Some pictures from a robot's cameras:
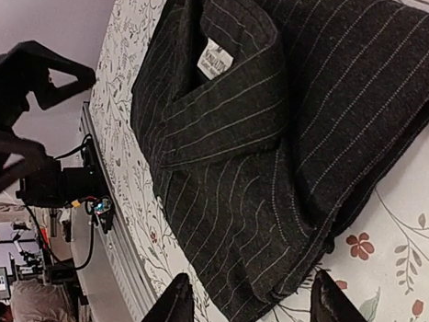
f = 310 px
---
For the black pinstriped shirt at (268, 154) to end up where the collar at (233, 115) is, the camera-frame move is 1.6cm left, 1.8cm up and 0.6cm forward.
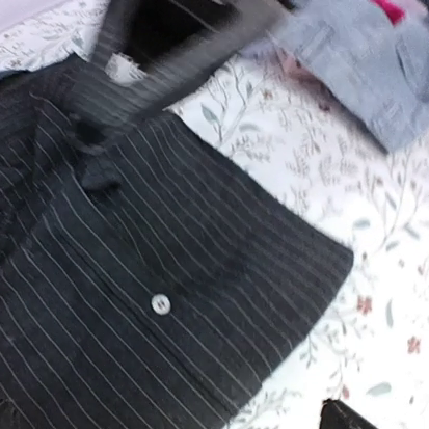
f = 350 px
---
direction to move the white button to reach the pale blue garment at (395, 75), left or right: right
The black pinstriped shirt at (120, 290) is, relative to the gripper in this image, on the left.
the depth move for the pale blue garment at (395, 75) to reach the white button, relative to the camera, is closer
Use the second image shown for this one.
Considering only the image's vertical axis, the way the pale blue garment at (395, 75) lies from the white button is up.
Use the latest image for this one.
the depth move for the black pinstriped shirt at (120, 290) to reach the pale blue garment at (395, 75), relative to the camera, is farther
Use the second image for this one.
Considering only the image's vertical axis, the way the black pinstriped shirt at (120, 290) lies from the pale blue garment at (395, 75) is down.
